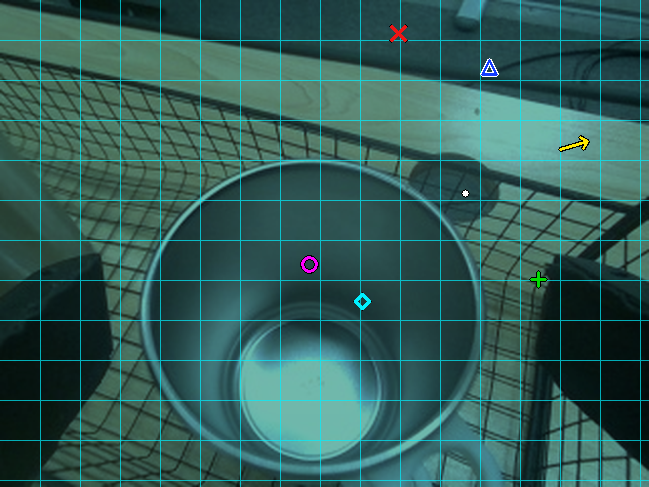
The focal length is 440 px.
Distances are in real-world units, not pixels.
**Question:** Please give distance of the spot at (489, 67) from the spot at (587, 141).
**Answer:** 116.2 centimeters

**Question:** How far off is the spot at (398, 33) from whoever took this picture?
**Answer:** I'd estimate 137.6 centimeters.

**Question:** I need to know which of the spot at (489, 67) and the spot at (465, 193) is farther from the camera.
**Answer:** The more distant is the spot at (489, 67).

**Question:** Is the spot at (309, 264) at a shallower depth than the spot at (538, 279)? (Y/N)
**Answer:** Y

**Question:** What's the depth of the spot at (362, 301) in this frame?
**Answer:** Approximately 13.3 centimeters.

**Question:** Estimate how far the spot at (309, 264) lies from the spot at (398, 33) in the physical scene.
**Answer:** I'd say 142.5 centimeters.

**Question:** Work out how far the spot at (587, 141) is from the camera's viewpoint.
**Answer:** The depth is 27.9 centimeters.

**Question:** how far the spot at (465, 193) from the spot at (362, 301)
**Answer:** My estimate is 14.8 centimeters.

